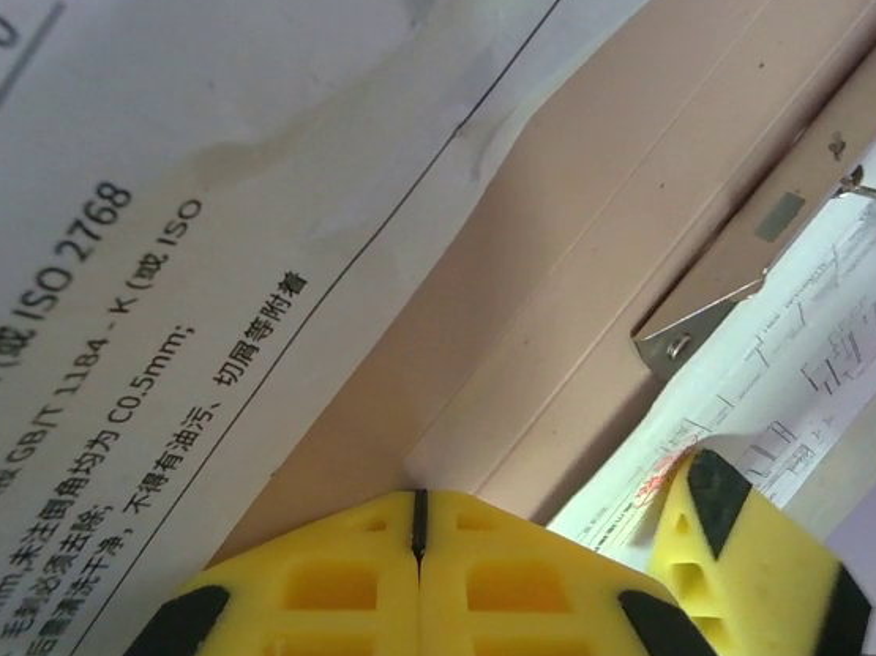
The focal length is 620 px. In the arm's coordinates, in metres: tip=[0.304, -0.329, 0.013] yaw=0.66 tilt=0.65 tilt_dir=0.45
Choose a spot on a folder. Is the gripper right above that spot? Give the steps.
Folder: at (587, 231)
Going straight down, the gripper lands at: (418, 483)
Offset right in the image ≈ 0.029 m
Offset up in the image ≈ 0.036 m
Image right, in the arm's axes = (cos(yaw), sin(yaw)) = (cos(0.66), sin(0.66)) = (0.790, 0.613)
Image up, in the arm's axes = (-sin(yaw), cos(yaw)) = (-0.613, 0.790)
Move = offset right × image right + offset up × image up = 0.029 × (0.790, 0.613) + 0.036 × (-0.613, 0.790) = (0.001, 0.046) m
Target = tip + move = (0.304, -0.329) + (0.001, 0.046) = (0.305, -0.283) m
Distance to move = √(0.001² + 0.046²) = 0.046 m
Lined up (within 0.02 m)? 0.046 ≥ 0.02, so no
